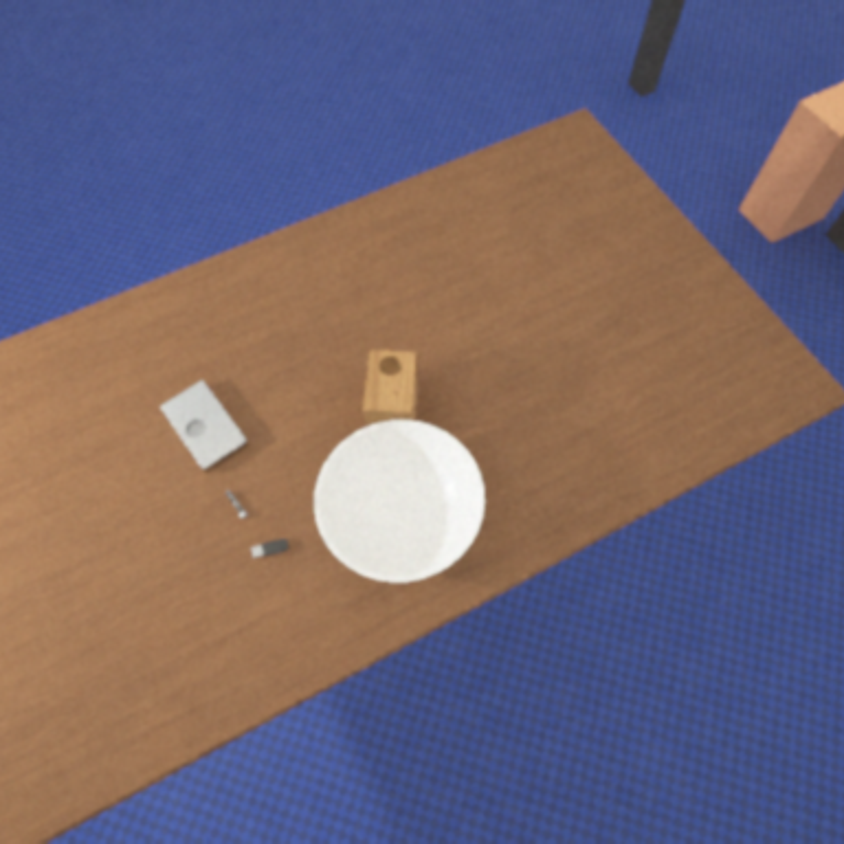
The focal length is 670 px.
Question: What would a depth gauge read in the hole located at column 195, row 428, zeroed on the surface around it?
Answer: 11 mm

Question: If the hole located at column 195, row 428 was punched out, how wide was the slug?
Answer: 28 mm

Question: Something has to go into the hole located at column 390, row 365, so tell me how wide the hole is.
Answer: 30 mm

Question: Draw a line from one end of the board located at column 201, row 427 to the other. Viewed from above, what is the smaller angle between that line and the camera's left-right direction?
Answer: 52°

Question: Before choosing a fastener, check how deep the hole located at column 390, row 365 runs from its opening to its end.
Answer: 19 mm

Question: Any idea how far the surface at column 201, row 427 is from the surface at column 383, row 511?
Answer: 273 mm

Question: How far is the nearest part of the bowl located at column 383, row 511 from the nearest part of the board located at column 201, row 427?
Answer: 133 mm

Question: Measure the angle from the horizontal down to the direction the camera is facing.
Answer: 64°

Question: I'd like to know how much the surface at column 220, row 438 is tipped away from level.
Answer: 1°

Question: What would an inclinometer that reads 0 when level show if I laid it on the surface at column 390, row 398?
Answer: 1°

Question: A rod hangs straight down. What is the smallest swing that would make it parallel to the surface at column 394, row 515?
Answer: 90°

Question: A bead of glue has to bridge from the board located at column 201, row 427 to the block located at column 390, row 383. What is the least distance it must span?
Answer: 158 mm

